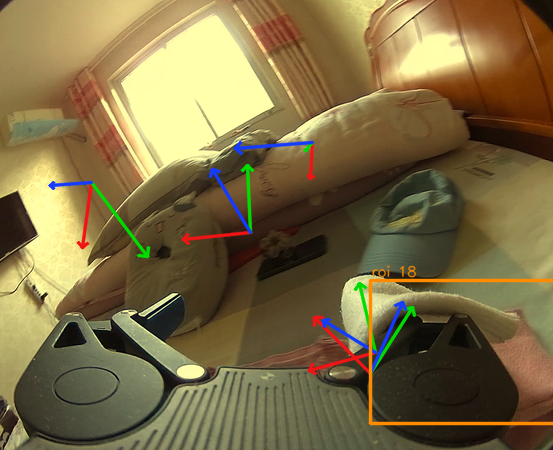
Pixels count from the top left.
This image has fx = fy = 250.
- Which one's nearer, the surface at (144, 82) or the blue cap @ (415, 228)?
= blue cap @ (415, 228)
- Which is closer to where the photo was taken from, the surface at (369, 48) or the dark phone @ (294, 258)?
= dark phone @ (294, 258)
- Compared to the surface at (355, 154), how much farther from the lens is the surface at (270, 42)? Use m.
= 1.2
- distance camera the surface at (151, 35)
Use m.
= 1.8
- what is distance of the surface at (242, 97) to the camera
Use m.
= 2.2
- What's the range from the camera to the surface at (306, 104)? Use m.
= 1.9
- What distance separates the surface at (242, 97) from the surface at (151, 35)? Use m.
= 1.3
